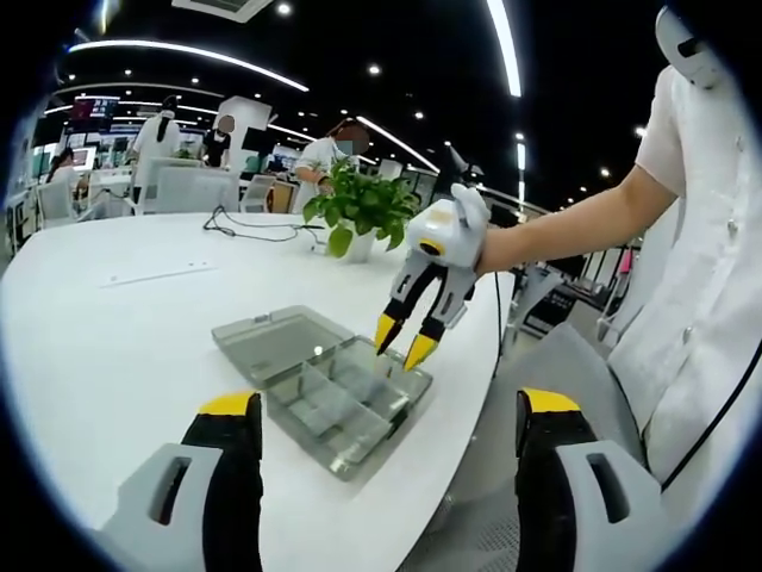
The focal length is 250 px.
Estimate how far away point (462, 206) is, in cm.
22.5
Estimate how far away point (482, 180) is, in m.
5.21
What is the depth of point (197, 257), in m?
0.47
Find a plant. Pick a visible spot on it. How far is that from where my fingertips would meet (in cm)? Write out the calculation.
Where the fingertips would meet: pixel (393, 402), depth ≈ 11.6 cm
Plant: pixel (379, 205), depth ≈ 68.8 cm
Ahead = object depth - fingertip depth = 68.8 - 11.6 = 57.2 cm
Right of the fingertips ≈ -2.4 cm
Down from the fingertips ≈ -28.3 cm
Total distance = sqrt(ahead^2 + right^2 + down^2) = sqrt(57.2^2 + (-2.4)^2 + (-28.3)^2) = 63.9 cm
